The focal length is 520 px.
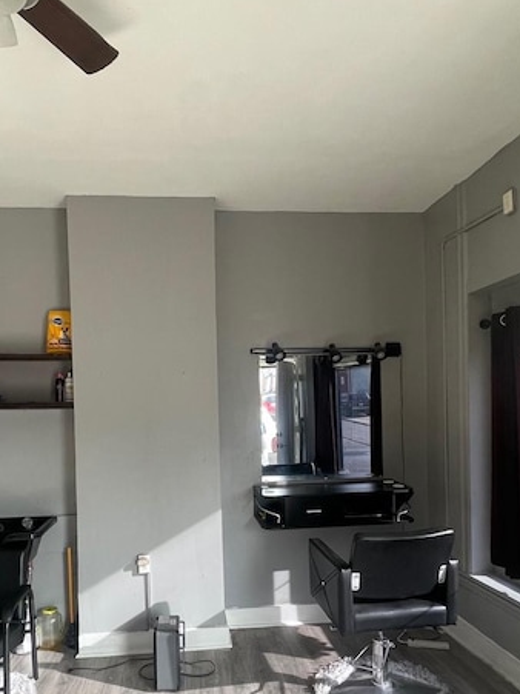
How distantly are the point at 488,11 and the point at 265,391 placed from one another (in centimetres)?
226

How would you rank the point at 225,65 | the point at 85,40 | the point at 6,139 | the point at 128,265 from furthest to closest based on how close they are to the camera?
the point at 128,265, the point at 6,139, the point at 225,65, the point at 85,40

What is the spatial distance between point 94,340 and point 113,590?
5.01ft

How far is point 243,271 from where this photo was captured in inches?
142

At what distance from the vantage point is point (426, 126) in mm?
2679

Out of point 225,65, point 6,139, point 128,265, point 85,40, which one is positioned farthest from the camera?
point 128,265

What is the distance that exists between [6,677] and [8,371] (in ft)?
6.12

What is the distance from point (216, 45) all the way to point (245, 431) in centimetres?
221

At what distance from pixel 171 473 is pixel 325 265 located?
176 cm

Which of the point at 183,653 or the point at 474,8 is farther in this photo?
the point at 183,653

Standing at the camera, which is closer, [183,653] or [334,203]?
[183,653]

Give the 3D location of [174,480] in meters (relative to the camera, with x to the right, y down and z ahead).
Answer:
(-0.54, 0.85, 3.12)

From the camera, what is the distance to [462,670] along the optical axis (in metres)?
2.71

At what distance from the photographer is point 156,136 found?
103 inches

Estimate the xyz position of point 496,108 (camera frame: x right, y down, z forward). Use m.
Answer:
(1.03, -1.01, 2.54)

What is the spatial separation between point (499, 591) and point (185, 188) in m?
2.92

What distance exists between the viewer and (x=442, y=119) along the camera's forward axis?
262 cm

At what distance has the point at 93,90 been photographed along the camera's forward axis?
2234 millimetres

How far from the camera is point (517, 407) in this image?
2855mm

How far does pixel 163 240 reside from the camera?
3.29m

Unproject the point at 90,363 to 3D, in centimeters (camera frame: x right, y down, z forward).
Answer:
(-104, 13, 312)

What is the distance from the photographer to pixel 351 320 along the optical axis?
3.72 m

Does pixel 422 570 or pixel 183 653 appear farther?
pixel 183 653
